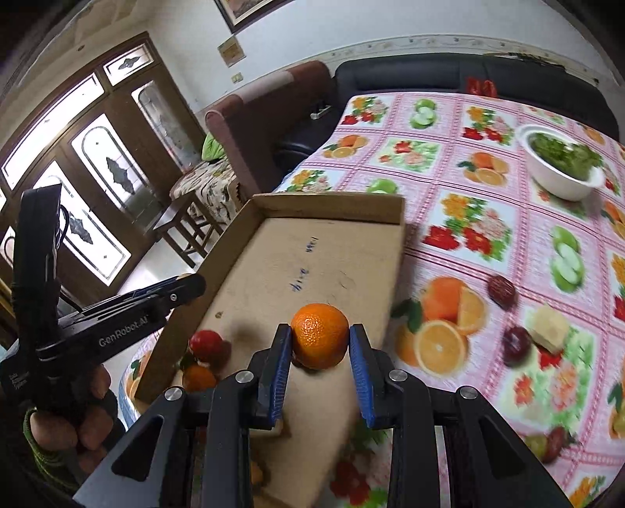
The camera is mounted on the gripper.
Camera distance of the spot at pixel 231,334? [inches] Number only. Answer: 9.0
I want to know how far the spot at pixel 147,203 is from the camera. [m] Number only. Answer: 2.320
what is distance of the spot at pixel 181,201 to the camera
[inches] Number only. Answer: 62.2
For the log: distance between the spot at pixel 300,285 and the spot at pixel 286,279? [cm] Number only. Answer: 1.9
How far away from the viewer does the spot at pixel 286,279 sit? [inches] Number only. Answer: 9.8
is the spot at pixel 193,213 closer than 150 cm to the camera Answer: no
